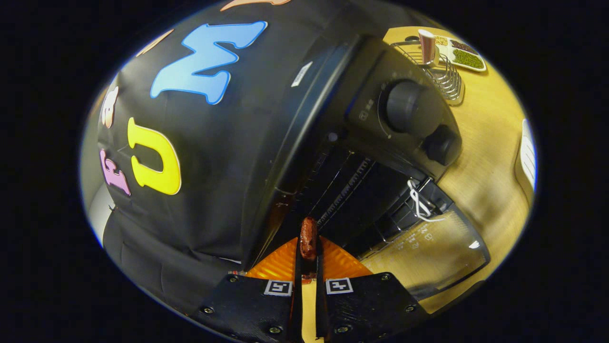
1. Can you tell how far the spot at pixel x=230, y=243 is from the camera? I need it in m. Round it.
0.58 metres.
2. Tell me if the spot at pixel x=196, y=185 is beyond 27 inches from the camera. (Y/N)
N.
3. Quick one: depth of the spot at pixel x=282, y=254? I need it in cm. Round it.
10 centimetres.
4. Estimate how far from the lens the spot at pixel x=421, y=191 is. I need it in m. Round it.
0.14 metres.
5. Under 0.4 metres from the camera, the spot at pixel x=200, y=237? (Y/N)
N.
